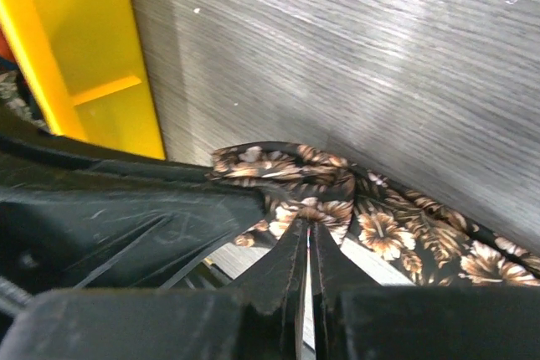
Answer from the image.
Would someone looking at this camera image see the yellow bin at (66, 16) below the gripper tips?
No.
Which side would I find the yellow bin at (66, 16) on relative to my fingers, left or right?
Left.
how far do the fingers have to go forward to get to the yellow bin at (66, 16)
3.4 inches.
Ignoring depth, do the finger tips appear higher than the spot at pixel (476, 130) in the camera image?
No.
